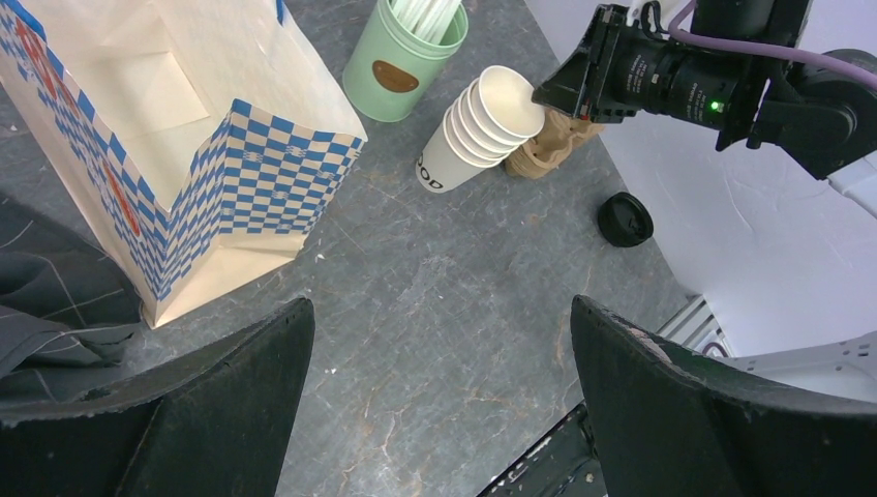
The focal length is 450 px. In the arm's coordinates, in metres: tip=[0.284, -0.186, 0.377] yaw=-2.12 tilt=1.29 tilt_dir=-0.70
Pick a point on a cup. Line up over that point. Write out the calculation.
Cup: at (397, 62)
Spot straight below the gripper: (279, 386)
Error right in the image ≈ 0.071 m
Error up in the image ≈ 0.348 m
Image right, in the arm's axes = (cos(yaw), sin(yaw)) = (cos(-2.12), sin(-2.12)) = (-0.522, -0.853)
Image up, in the arm's axes = (-sin(yaw), cos(yaw)) = (0.853, -0.522)
Move = error right · image right + error up · image up = 0.071 · (-0.522, -0.853) + 0.348 · (0.853, -0.522) = (0.260, -0.242) m
Target = tip + move = (0.284, -0.186) + (0.260, -0.242) = (0.544, -0.428) m
Distance to move = √(0.260² + (-0.242)²) = 0.355 m
Lined up before the move (within 0.02 m)? 0.355 ≥ 0.02, so no
